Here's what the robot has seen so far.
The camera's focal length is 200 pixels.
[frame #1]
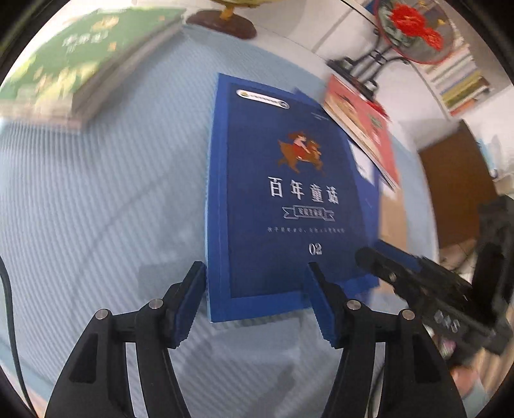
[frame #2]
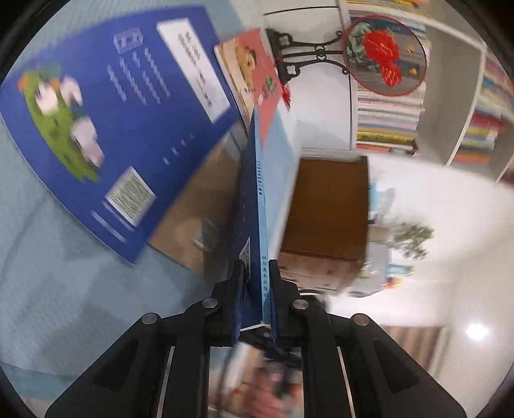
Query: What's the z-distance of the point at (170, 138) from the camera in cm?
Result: 14.1 cm
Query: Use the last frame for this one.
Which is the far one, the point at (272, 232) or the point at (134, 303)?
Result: the point at (272, 232)
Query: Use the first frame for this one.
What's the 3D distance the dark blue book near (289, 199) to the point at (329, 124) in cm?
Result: 12.8 cm
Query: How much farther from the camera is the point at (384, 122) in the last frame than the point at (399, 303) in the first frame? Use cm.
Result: 28.2 cm
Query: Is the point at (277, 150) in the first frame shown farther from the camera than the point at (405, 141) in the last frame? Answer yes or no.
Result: no
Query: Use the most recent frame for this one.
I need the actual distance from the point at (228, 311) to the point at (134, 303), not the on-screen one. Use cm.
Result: 10.3 cm
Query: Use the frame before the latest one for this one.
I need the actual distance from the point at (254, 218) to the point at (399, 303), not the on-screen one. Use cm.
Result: 24.9 cm
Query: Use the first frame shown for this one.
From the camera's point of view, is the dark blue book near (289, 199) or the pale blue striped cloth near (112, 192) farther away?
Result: the dark blue book
